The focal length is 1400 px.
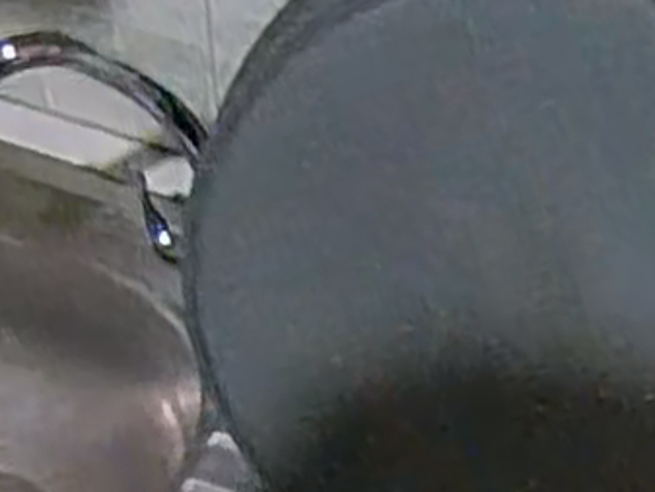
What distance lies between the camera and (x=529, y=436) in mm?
771

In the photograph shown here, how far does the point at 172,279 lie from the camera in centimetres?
91.0

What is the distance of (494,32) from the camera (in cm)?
70.8

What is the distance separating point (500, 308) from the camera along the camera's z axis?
0.76 metres

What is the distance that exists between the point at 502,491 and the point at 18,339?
392 millimetres

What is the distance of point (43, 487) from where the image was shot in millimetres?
956

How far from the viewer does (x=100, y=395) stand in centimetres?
98.3

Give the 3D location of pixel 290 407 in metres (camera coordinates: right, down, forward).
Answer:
(-0.022, 0.094, 0.803)

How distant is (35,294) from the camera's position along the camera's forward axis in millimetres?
983

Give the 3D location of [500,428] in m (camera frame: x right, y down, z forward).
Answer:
(0.095, 0.102, 0.775)

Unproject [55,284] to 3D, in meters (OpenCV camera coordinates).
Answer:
(-0.191, 0.028, 0.972)

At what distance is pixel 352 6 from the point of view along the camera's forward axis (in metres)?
0.72

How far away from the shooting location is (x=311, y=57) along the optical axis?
74.9 centimetres
